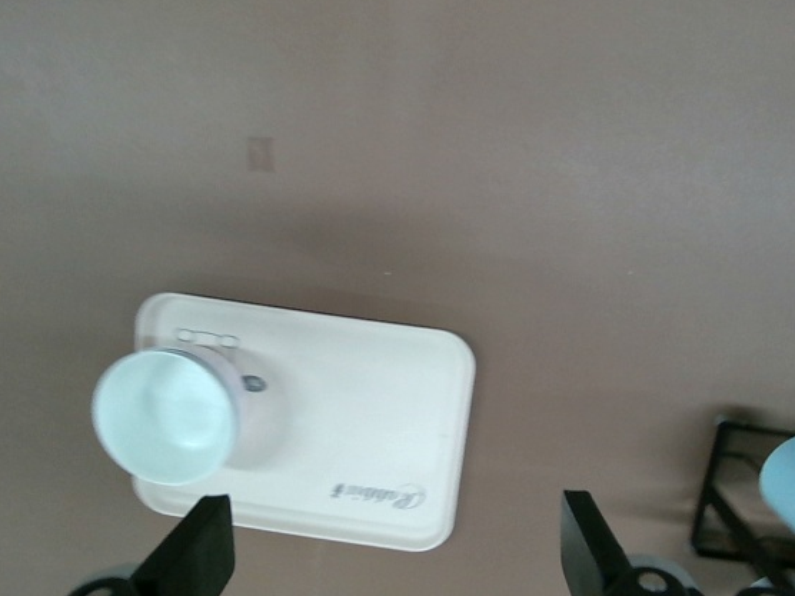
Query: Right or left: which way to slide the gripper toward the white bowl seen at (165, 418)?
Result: left
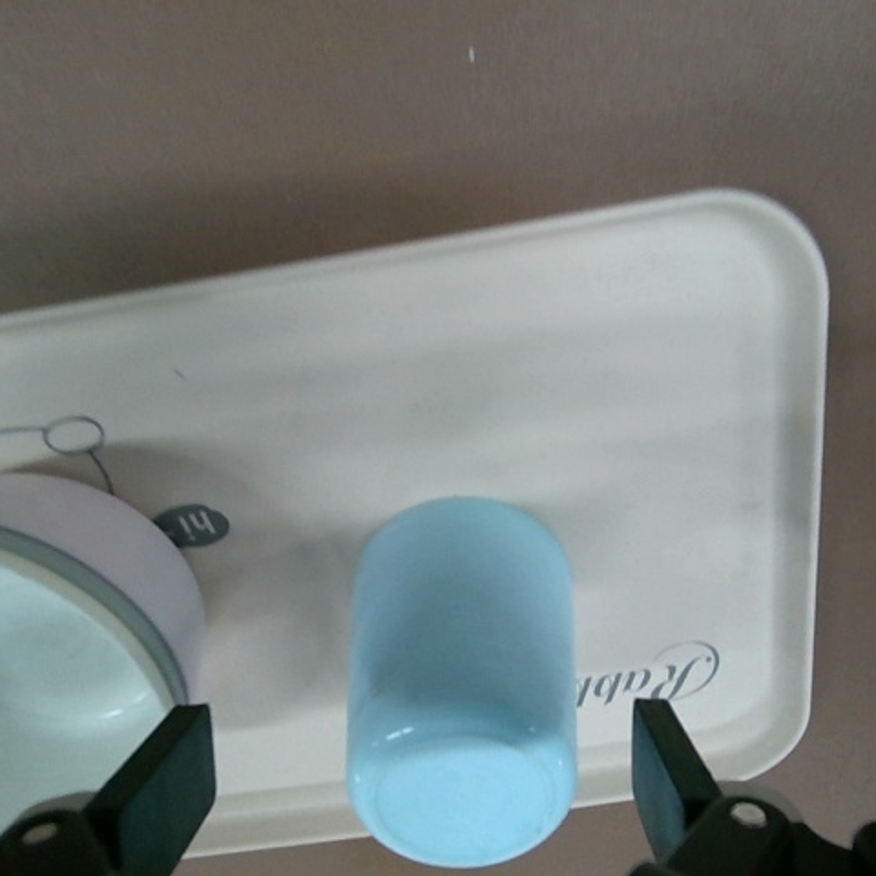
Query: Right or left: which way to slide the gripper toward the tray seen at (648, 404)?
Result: right
